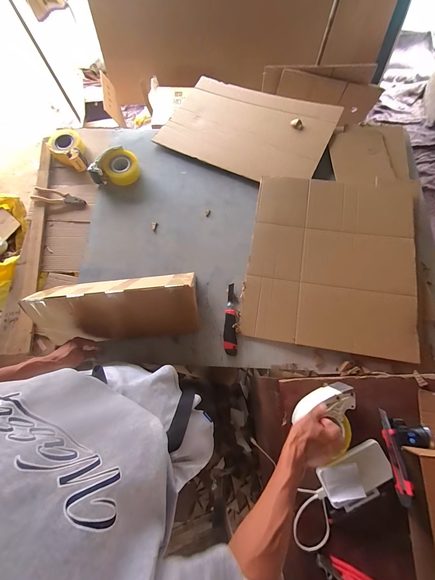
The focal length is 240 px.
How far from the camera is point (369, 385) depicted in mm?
628

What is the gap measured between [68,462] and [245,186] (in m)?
0.89

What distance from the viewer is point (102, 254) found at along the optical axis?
828 mm

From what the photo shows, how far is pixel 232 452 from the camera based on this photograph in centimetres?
125.1

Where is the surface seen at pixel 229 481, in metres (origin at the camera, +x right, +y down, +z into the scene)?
(0.061, 0.970, 1.207)

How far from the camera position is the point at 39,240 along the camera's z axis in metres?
0.85

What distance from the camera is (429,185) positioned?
166.3 cm

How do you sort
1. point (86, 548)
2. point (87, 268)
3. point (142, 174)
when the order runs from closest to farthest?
point (86, 548), point (87, 268), point (142, 174)

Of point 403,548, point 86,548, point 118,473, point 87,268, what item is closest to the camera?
point 86,548

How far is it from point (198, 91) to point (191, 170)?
0.40m

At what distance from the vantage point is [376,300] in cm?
72.3

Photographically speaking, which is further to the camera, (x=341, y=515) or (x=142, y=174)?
(x=142, y=174)

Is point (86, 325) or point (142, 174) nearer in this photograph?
point (86, 325)

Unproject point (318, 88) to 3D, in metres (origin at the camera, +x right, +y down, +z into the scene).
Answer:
(0.572, -1.139, 1.346)

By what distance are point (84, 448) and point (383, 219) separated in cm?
100.6

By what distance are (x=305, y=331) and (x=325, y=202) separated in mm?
466

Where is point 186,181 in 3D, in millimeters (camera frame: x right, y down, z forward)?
(-120, -417, 915)

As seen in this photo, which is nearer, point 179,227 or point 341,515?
point 341,515

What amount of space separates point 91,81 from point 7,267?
6.895ft

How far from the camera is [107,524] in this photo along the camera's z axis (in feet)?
0.65

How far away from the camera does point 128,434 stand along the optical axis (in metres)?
0.30

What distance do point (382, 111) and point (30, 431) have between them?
2657mm

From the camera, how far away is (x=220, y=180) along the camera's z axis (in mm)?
892
